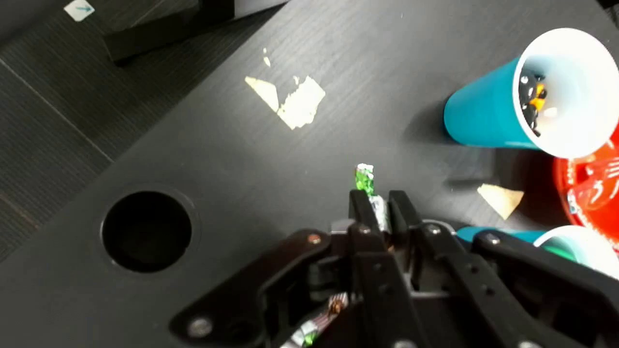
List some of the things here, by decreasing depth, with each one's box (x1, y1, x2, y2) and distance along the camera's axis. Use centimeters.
- white sticker: [477, 184, 524, 220]; 38.9 cm
- white sticker: [277, 76, 326, 130]; 33.8 cm
- white sticker: [245, 76, 279, 112]; 33.1 cm
- black yellow toy: [518, 69, 547, 137]; 30.5 cm
- blue paper cup: [444, 28, 619, 158]; 30.3 cm
- blue paper cup: [533, 225, 619, 279]; 29.0 cm

